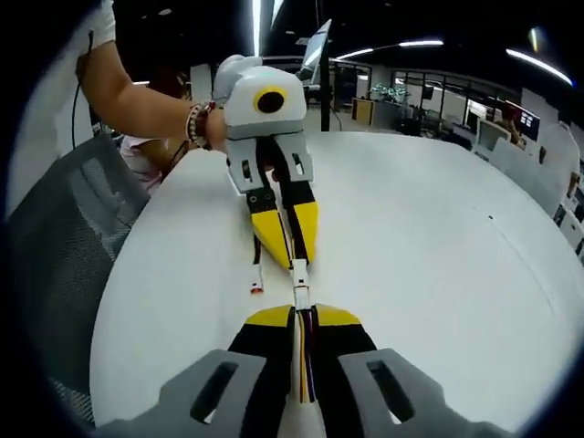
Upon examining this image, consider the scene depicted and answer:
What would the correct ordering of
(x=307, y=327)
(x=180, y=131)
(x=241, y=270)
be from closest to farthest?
(x=307, y=327) < (x=241, y=270) < (x=180, y=131)

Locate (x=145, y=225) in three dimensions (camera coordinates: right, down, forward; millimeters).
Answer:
(-230, 6, 223)

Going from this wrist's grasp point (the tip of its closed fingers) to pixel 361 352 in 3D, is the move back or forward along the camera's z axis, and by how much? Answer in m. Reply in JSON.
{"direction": "back", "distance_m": 0.069}

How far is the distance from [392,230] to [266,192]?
148 mm

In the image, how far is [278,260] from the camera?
6.11 inches

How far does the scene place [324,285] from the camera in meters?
0.156

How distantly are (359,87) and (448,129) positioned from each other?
9.440ft

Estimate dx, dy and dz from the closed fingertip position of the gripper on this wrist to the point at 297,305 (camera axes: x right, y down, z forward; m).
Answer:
(-0.013, 0.004, 0.000)

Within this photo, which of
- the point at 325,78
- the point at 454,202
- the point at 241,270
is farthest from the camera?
the point at 325,78

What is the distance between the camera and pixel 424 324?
116 mm

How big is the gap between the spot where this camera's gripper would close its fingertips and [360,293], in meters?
0.045

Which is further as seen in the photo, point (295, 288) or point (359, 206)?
point (359, 206)

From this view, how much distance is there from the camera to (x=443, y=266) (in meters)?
0.159

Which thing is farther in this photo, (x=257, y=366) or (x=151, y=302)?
(x=151, y=302)

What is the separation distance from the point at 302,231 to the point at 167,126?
265 millimetres

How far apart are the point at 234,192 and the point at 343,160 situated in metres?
0.226

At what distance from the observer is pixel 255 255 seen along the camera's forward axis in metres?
0.183

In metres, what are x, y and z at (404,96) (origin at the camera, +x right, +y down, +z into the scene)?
(2.808, -3.335, 3.750)

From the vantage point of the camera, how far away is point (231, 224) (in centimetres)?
22.2

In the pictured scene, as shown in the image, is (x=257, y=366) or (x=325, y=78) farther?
(x=325, y=78)

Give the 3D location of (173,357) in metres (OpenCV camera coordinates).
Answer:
(-0.097, 0.105, 0.098)

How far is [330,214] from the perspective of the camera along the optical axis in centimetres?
23.2

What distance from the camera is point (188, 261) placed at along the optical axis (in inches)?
6.92

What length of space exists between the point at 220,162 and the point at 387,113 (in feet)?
15.509

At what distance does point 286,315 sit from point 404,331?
0.316ft

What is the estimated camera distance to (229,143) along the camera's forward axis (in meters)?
0.169

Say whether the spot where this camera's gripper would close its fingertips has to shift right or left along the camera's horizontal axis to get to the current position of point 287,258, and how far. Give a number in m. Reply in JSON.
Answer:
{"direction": "left", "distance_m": 0.020}
